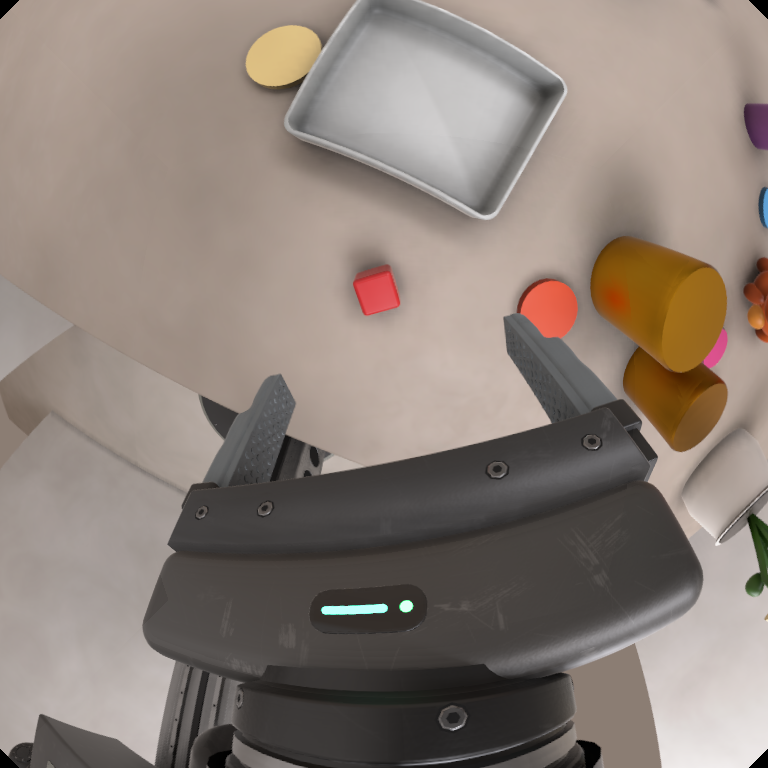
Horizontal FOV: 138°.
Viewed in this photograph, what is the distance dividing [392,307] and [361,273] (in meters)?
0.03

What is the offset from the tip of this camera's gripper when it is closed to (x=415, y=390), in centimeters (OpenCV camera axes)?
(2.3, 1.6, 11.7)

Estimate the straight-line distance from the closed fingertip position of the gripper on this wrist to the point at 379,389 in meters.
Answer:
0.12

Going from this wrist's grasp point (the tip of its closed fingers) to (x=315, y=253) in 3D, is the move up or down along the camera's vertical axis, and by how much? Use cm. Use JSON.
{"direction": "up", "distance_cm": 8.1}

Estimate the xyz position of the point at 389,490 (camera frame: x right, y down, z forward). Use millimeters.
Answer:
(1, 21, 61)

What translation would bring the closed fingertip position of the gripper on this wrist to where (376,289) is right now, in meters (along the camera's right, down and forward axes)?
(-0.009, -0.049, 0.044)

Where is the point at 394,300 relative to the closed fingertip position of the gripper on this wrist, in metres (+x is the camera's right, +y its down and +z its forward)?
(0.003, -0.043, 0.048)

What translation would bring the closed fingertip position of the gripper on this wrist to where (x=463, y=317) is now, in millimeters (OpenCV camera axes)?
(56, -40, 81)

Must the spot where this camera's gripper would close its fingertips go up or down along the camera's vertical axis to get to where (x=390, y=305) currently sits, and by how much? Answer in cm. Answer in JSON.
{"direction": "up", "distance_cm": 4.0}

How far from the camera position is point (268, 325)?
23.7 cm

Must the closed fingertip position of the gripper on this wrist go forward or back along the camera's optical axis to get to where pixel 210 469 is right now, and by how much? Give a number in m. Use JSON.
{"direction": "back", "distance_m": 0.049}

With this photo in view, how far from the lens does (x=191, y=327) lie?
236mm

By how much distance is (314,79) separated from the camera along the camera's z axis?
0.409 feet

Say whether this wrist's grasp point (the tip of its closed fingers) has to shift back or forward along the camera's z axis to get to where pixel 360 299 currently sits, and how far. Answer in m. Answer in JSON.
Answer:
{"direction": "forward", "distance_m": 0.048}

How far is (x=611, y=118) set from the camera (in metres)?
0.14

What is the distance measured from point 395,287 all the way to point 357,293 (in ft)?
0.08

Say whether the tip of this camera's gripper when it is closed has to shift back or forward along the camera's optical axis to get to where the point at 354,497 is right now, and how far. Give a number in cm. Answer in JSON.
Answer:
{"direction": "back", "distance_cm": 9.1}

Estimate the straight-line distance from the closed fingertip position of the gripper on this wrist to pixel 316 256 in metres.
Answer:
0.11

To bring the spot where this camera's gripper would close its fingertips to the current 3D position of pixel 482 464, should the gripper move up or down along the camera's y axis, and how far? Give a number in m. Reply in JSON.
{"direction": "down", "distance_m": 0.026}

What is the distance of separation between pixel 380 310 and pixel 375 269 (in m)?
0.03
